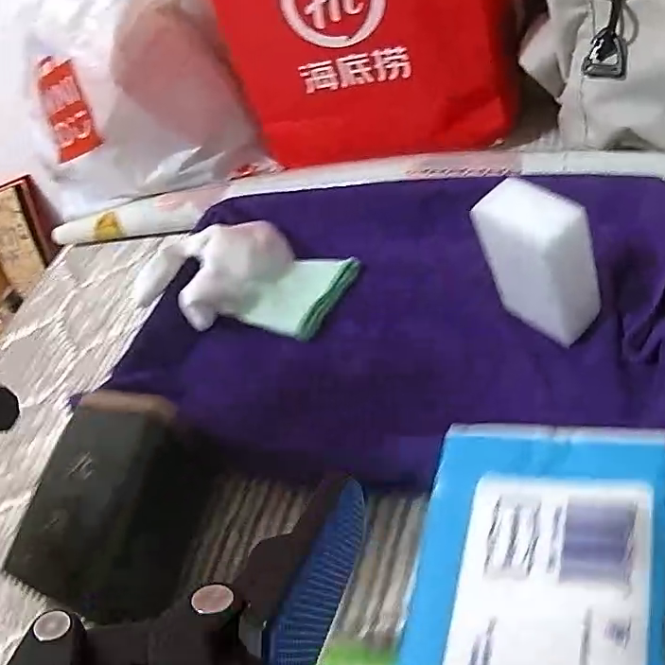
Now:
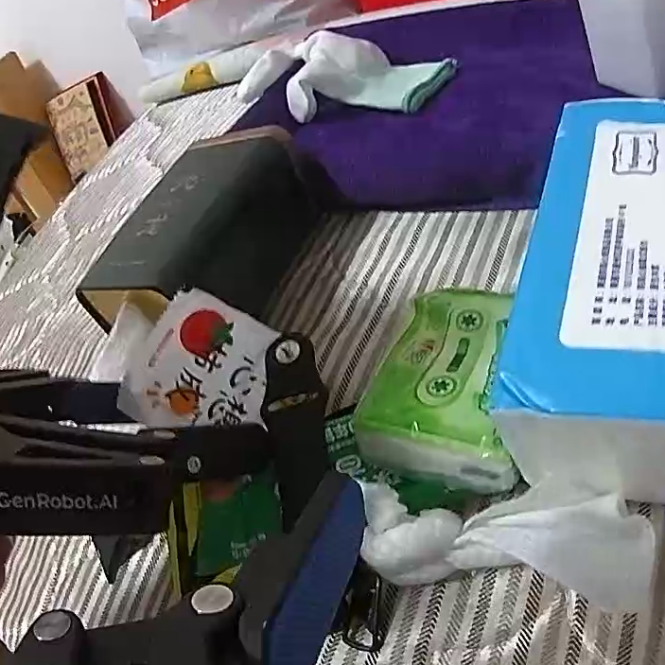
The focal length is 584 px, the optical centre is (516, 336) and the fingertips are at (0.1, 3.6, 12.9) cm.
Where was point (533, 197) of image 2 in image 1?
[424, 490]
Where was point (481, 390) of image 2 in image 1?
out of view
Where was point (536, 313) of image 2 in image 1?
out of view
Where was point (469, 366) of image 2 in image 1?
out of view
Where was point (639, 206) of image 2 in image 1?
[509, 624]
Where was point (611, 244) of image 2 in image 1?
out of view
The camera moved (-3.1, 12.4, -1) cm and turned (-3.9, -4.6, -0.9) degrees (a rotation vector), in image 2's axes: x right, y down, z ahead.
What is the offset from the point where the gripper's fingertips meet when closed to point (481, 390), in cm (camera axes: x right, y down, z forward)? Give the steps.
Match in image 1: out of view, so can't triangulate
Depth by eye ≈ 18.4 cm
Right of the camera = (x - centre x) · depth / focal length = (481 - 516) · 18.4 / 584 = -1.1 cm
Down from the camera = (y - centre y) · depth / focal length = (390 - 336) · 18.4 / 584 = 1.7 cm
From the fingertips = (right, down, depth) - fingertips = (-1.1, 1.7, 18.4) - (0.1, 3.6, 12.9) = (-1.2, -1.9, 5.5) cm
Is that point where the fingertips would close? no
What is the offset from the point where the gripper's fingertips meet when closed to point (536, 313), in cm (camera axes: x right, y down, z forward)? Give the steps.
Match in image 1: out of view, so can't triangulate
Depth by eye ≈ 16.7 cm
Right of the camera = (x - centre x) · depth / focal length = (536 - 516) · 16.7 / 584 = 0.6 cm
Down from the camera = (y - centre y) · depth / focal length = (313 - 336) · 16.7 / 584 = -0.7 cm
From the fingertips = (right, down, depth) - fingertips = (0.6, -0.7, 16.7) - (0.1, 3.6, 12.9) = (0.5, -4.3, 3.8) cm
Is that point where the fingertips would close? no
